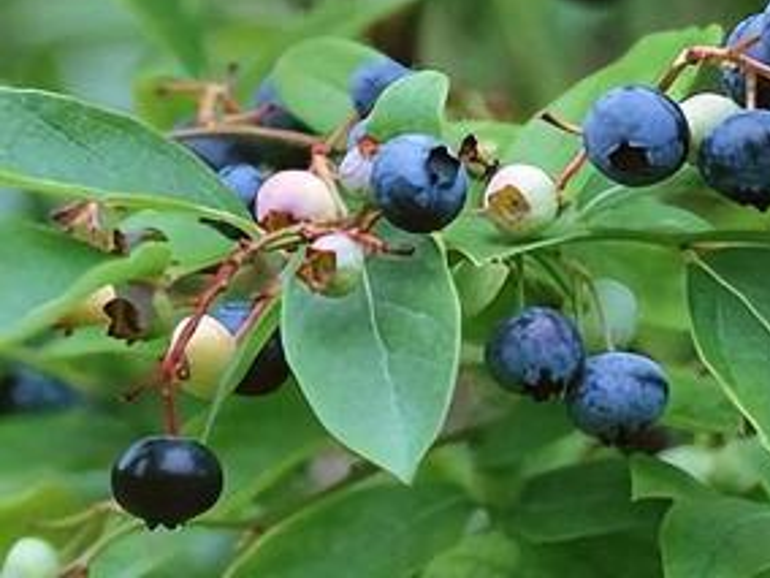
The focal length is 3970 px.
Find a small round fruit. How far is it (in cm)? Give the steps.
Position in the image: (166, 481)
Opposite edges: (115, 484), (223, 478)
Size in pixels = sqrt((223 - 115)**2 + (484 - 478)**2) = 108 px
Actual size ~ 1.2 cm
Distance = focal length * actual size / size in pixels = 3970 * 1.2 / 108 = 44.1 cm
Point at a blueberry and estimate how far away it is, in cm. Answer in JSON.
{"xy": [752, 161], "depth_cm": 43.1}
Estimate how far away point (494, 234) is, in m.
0.437
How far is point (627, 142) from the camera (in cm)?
42.7
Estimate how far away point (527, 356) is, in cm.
43.6
